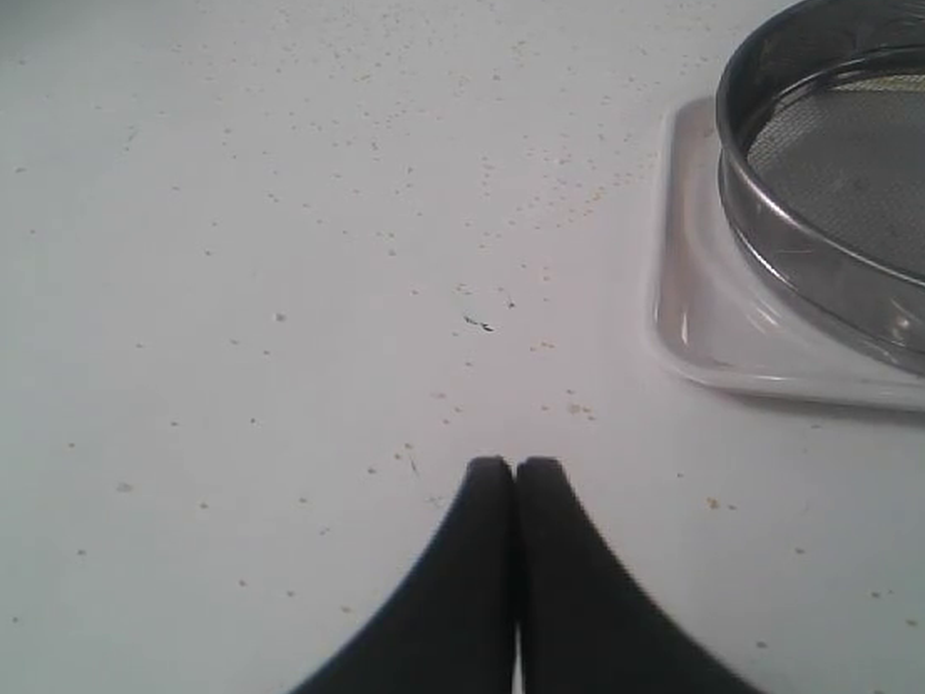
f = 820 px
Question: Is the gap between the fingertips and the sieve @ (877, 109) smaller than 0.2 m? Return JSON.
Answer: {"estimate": false}

